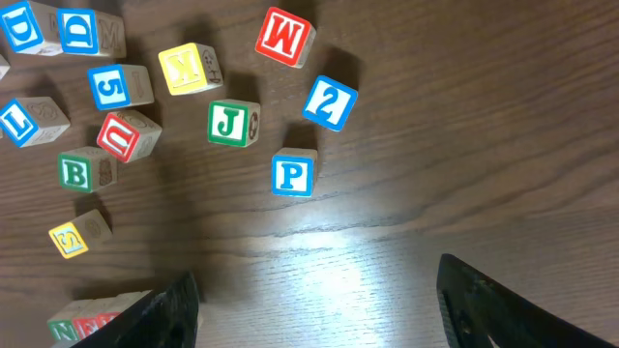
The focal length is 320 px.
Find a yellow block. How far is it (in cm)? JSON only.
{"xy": [65, 236], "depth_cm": 27.8}
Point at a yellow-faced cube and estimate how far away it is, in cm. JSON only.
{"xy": [190, 66], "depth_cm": 21.8}
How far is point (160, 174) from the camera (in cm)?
28.0
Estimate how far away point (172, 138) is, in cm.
26.8
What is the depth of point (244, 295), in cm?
30.2
